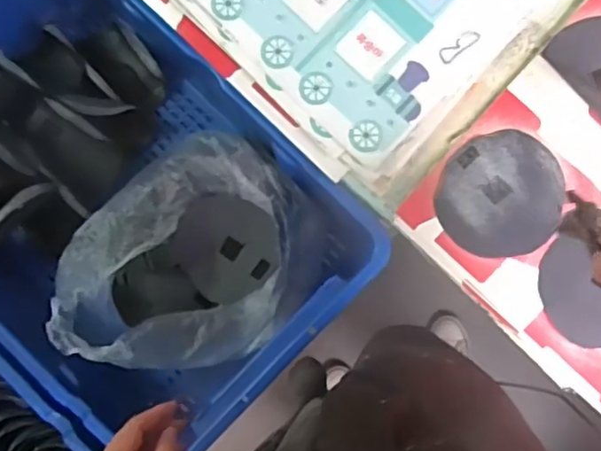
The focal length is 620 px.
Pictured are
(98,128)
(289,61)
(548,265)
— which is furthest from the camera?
(98,128)

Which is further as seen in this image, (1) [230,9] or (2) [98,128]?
(2) [98,128]

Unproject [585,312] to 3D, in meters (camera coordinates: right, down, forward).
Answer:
(0.334, 0.101, 0.689)

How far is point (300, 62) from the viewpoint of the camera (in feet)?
2.550

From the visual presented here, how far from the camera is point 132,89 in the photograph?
38.46 inches

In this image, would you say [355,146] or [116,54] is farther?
[116,54]

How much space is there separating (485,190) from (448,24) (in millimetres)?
208

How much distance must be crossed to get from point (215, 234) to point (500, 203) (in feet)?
1.234

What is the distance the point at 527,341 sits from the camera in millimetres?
711

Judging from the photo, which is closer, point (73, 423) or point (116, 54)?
point (73, 423)

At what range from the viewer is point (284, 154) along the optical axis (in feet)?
2.763

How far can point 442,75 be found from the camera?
2.467 ft

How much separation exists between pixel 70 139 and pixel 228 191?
258 mm

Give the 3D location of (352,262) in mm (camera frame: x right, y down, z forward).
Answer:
(82, 58, 940)

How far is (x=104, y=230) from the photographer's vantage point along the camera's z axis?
802 millimetres

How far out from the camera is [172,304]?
0.882m

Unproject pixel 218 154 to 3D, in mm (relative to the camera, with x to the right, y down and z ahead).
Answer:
(-103, -90, 836)

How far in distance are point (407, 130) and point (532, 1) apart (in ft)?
0.722

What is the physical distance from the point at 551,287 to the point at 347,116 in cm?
31.8

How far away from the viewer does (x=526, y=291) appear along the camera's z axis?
2.345ft

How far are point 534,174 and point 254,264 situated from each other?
0.378 metres

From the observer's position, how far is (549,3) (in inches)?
29.66

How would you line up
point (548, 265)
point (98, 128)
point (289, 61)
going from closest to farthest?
point (548, 265) < point (289, 61) < point (98, 128)
